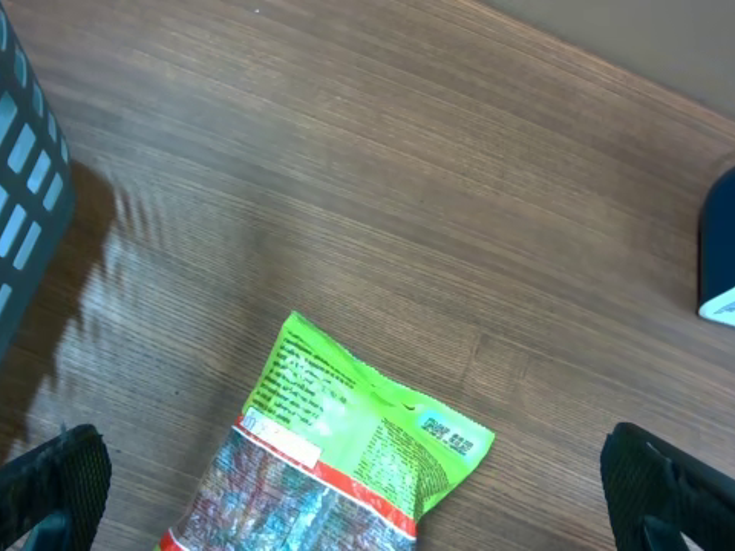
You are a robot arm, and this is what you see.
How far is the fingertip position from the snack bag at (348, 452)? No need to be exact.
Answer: 19 centimetres
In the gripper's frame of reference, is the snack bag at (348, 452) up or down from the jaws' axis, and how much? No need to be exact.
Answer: down by 13 centimetres
